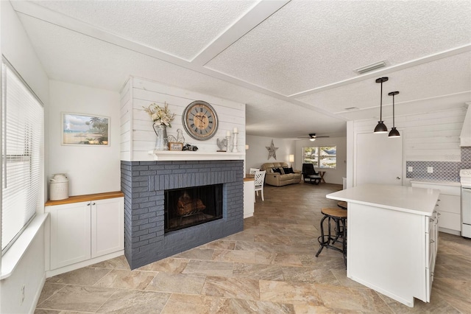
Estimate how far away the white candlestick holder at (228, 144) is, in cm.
327.5
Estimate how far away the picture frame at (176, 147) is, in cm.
258.4
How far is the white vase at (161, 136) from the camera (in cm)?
246.5
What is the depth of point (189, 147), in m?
2.774
